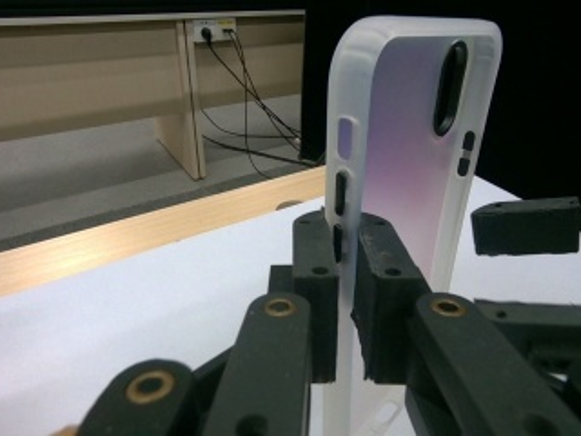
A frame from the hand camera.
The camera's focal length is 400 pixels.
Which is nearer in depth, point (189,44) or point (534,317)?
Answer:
Point (534,317)
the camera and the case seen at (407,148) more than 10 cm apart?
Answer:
Yes
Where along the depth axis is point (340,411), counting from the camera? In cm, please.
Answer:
13.2 cm
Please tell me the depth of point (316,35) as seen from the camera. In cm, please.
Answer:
138.1 cm
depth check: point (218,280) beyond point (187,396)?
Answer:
Yes
